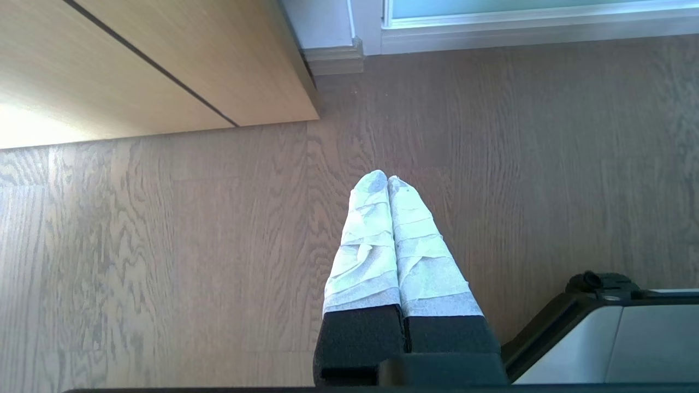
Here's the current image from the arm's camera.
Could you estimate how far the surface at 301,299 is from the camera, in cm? 65.3 cm
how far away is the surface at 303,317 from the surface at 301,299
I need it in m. 0.033 m
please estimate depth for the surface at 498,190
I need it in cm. 65.5 cm
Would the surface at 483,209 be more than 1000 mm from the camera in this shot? No
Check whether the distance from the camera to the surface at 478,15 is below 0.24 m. No
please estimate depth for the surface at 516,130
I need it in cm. 66.0 cm
